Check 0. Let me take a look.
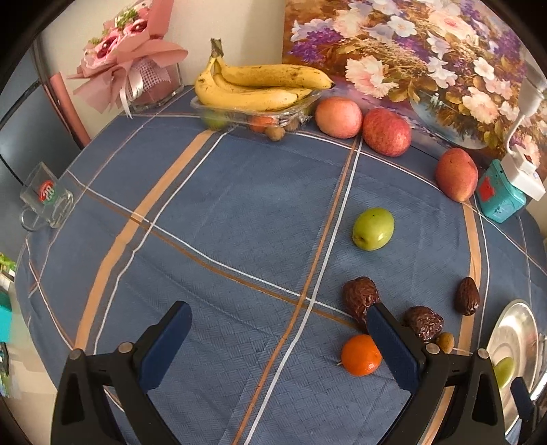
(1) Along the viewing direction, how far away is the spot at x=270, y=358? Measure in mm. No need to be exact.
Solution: 162 millimetres.
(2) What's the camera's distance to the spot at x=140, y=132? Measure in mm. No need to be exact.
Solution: 325 millimetres.
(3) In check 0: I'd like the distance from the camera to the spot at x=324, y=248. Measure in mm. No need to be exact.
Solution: 207 millimetres.
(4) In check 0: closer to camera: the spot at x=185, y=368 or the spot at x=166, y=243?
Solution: The spot at x=185, y=368.
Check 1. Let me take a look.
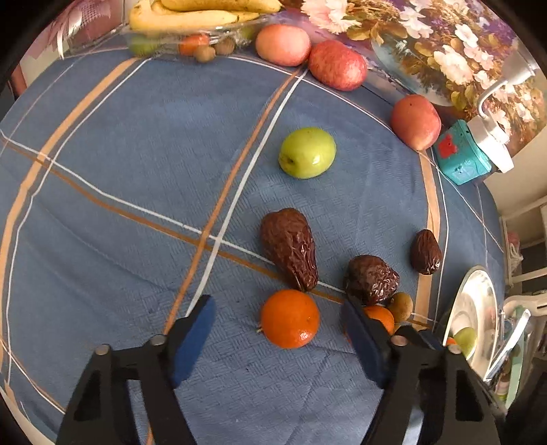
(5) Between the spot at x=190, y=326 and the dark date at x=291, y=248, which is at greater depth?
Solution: The dark date at x=291, y=248.
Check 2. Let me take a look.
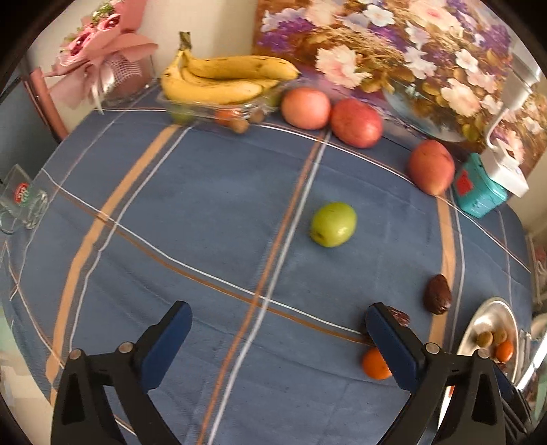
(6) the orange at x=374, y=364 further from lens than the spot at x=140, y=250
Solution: No.
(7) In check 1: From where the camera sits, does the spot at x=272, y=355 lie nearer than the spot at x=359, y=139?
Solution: Yes.
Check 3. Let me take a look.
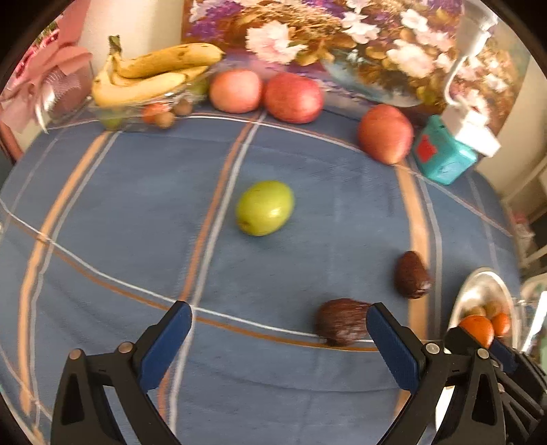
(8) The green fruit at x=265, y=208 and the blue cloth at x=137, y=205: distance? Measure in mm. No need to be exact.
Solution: 129 millimetres.
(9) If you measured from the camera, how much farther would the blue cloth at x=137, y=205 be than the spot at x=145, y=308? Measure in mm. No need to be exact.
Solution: 34 millimetres.
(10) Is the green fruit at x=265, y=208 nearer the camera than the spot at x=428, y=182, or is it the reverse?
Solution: The green fruit at x=265, y=208.
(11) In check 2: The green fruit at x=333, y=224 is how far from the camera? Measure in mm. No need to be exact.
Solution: 184 millimetres.
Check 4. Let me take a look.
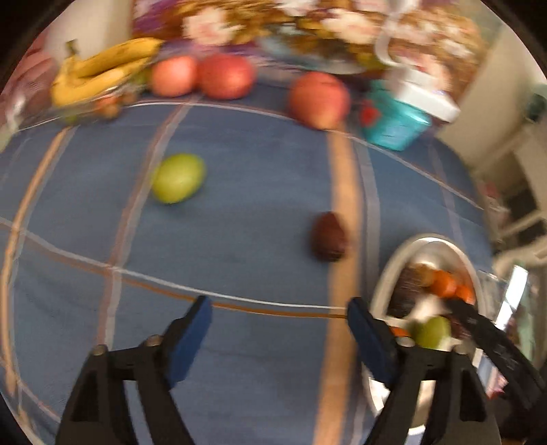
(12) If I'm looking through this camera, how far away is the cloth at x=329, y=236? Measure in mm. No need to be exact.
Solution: 167 millimetres.
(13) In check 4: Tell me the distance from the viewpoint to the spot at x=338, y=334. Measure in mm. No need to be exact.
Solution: 165 millimetres.
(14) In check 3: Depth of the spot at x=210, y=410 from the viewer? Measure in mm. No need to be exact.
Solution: 112 millimetres.
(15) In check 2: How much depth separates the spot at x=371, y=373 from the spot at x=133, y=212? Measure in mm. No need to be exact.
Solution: 67 millimetres.
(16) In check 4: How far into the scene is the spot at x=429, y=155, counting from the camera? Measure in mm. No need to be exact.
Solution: 306 millimetres.
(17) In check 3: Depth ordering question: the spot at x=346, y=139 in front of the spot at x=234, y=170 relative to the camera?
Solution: No.
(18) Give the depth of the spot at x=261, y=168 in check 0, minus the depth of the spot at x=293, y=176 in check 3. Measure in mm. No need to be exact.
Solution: 56 millimetres.
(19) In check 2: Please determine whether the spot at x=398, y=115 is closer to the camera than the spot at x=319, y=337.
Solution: No.
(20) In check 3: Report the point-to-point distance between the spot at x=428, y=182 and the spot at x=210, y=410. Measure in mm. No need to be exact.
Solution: 370 millimetres.
